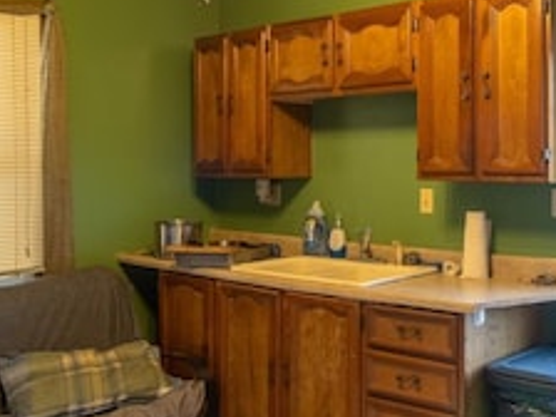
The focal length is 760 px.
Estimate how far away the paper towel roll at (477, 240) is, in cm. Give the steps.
Opposite edges: (476, 210), (475, 279)
True size ≈ 30.7 cm
Size in the image = sqrt((476 - 475)^2 + (279 - 210)^2) = 69 px
Depth = focal length * true size / size in the image = 760 * 30.7 / 69 = 338.1 cm
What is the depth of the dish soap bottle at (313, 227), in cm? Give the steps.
Opposite edges: (315, 200), (315, 255)
True size ≈ 28.7 cm
Size in the image = 255 - 200 = 55 px
Depth = focal length * true size / size in the image = 760 * 28.7 / 55 = 396.6 cm
